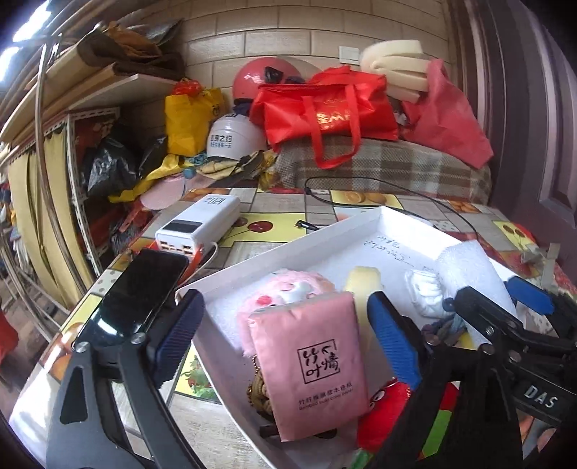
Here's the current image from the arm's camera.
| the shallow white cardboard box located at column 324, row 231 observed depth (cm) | 24.7 |
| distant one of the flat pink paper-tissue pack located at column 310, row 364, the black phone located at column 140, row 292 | black phone |
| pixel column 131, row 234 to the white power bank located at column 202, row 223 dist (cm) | 62.9 |
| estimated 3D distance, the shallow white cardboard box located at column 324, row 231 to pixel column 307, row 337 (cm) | 16.9 |
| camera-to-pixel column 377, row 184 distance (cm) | 58.4 |
